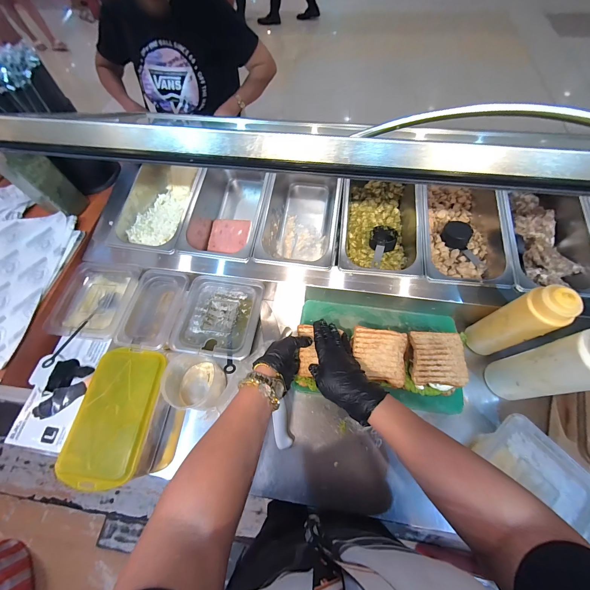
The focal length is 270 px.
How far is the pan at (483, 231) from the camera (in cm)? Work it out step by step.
Edge pixels: (466, 187), (466, 280)
Physical span ≈ 21.5 cm
Span in pixels = 280 - 187 = 93 px
Distance = focal length * physical span / span in pixels = 270 * 21.5 / 93 = 62.4 cm
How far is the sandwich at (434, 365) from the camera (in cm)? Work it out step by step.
Edge pixels: (443, 332), (443, 392)
Physical span ≈ 11.5 cm
Span in pixels = 392 - 332 = 60 px
Distance = focal length * physical span / span in pixels = 270 * 11.5 / 60 = 51.8 cm
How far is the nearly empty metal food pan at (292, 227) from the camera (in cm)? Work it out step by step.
Edge pixels: (303, 173), (292, 264)
Physical span ≈ 22.7 cm
Span in pixels = sqrt((303 - 292)^2 + (264 - 173)^2) = 92 px
Distance = focal length * physical span / span in pixels = 270 * 22.7 / 92 = 66.6 cm
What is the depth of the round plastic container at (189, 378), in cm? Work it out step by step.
Edge pixels: (161, 382), (227, 382)
Physical span ≈ 13.5 cm
Span in pixels = 227 - 161 = 66 px
Distance = focal length * physical span / span in pixels = 270 * 13.5 / 66 = 55.2 cm
